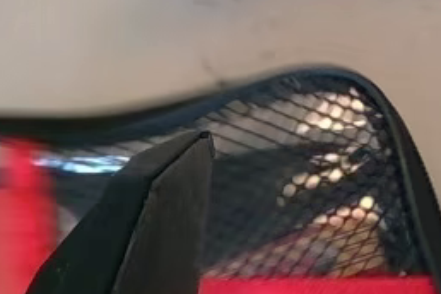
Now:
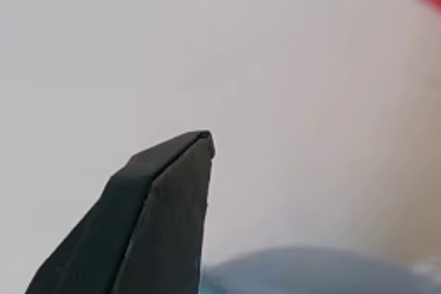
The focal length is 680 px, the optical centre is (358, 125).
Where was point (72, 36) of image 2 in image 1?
out of view
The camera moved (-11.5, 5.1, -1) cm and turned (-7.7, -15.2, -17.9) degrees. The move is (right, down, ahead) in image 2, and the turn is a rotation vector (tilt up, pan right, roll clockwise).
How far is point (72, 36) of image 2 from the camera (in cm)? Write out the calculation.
In image 1: out of view, so can't triangulate
Depth by eye ≈ 29.1 cm
